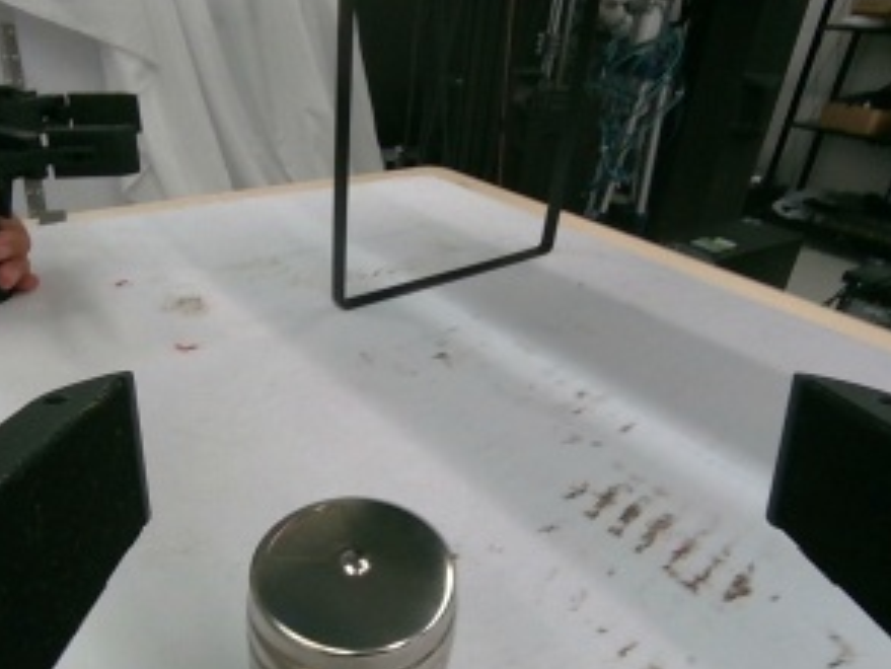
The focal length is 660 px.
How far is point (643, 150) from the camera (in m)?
2.328
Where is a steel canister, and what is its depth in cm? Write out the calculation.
Pixel: (354, 600)
Endpoints: (247, 611), (454, 611)
Apparent size = 454 - 247 = 207 px
Real size ≈ 3.8 cm
Distance from the camera = focal length * real size / apparent size = 660 * 3.8 / 207 = 12.1 cm
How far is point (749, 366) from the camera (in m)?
0.375
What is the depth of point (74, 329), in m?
0.360
